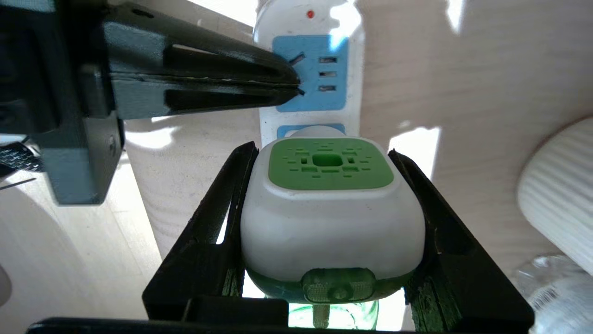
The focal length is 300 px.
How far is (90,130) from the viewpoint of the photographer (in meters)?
0.118

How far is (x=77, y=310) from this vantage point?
1.416 metres

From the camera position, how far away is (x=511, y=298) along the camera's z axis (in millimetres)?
62

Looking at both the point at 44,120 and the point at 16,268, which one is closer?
the point at 44,120

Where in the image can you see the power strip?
[355, 69]

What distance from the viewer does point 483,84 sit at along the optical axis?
0.590 feet

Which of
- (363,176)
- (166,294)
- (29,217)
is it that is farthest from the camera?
(29,217)

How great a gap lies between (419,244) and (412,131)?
5.05 inches

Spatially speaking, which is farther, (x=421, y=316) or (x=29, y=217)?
(x=29, y=217)

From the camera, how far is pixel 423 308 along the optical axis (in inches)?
3.05

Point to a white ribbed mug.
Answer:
(560, 185)

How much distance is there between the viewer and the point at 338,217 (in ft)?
0.243

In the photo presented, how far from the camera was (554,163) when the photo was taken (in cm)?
18.1

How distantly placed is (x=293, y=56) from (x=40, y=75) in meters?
0.100

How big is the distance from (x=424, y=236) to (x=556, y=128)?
187 millimetres

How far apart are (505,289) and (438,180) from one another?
0.154 m

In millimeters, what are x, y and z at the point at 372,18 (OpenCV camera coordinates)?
(41, -82, 162)

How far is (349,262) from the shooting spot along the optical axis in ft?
0.240

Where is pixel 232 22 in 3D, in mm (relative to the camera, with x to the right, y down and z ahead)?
(-32, -73, 149)

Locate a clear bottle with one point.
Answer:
[556,297]
